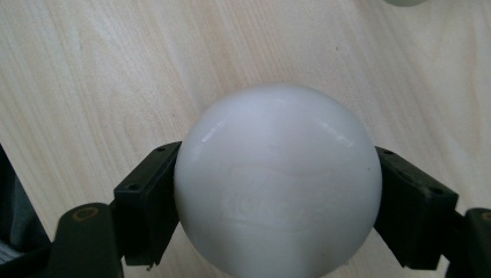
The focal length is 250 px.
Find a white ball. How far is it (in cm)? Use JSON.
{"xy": [278, 176], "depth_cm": 6.7}
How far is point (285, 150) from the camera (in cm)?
6.7
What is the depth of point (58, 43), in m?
0.133
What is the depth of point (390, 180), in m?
0.076
